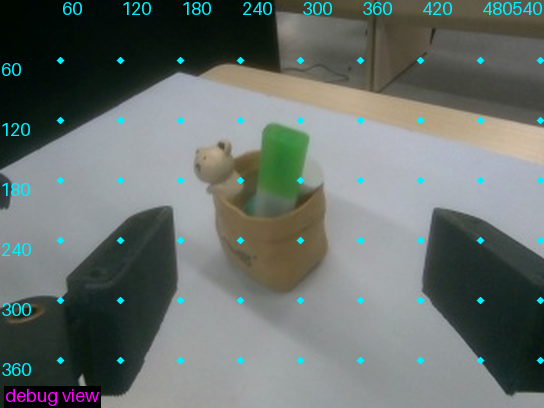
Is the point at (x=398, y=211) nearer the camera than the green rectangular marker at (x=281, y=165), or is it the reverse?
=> green rectangular marker at (x=281, y=165)
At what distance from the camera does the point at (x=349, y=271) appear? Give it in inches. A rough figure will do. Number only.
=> 11
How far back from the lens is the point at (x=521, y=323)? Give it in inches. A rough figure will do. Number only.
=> 3
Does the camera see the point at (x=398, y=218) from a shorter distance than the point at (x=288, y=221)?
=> No.
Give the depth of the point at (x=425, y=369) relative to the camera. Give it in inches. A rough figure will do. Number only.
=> 9
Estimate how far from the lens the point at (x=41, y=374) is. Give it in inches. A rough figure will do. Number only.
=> 2
